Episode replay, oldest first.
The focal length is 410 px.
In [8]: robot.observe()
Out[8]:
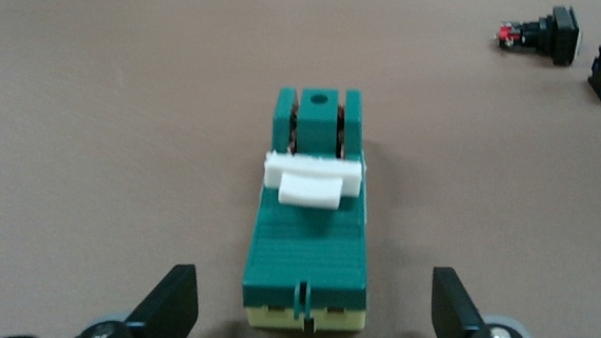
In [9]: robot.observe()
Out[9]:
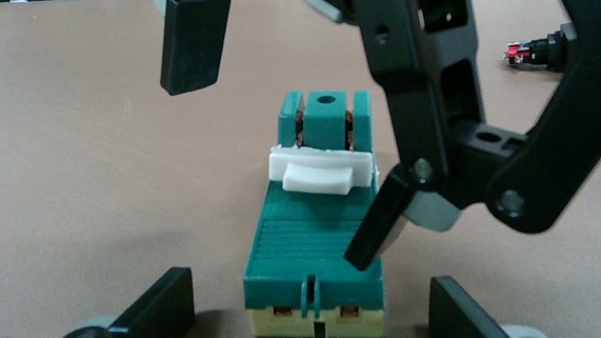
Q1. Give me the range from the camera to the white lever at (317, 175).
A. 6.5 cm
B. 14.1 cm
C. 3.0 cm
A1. B

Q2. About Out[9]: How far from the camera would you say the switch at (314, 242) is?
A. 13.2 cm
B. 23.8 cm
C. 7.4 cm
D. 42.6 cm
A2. A

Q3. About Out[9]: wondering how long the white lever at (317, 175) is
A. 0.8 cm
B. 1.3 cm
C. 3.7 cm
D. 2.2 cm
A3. C

